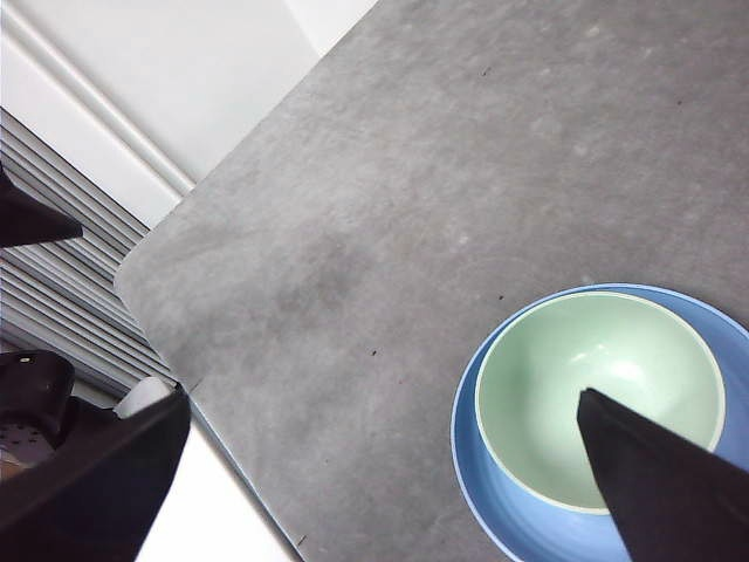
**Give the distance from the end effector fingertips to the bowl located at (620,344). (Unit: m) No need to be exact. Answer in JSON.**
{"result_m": 0.28}

